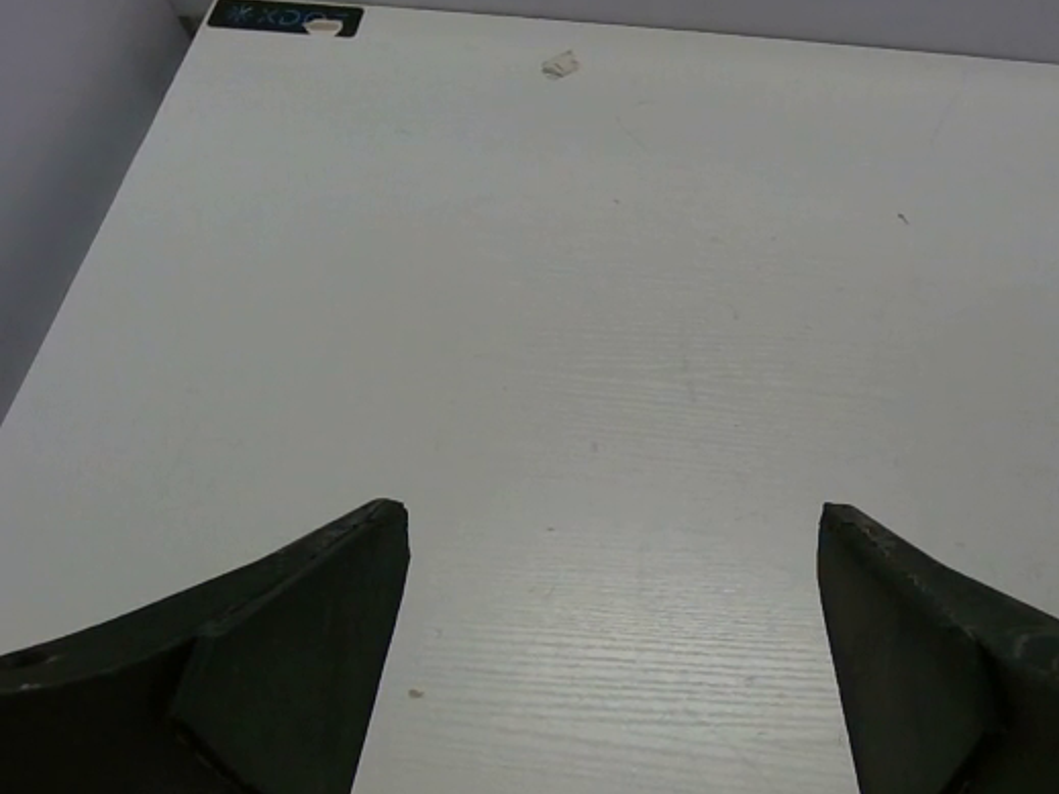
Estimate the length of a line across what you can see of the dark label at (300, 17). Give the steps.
True size: about 11.1 cm
Edges: (214, 11), (358, 22)
Apparent size = sqrt((358 - 214)^2 + (22 - 11)^2) = 144 px
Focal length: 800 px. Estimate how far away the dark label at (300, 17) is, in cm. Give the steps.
Depth = focal length * true size / apparent size = 800 * 11.1 / 144 = 61.7 cm
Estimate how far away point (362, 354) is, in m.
0.461
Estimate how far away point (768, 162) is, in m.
0.543
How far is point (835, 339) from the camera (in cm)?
47.7
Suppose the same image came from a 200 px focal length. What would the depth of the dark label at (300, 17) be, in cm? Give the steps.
Depth = focal length * true size / apparent size = 200 * 11.1 / 144 = 15.4 cm
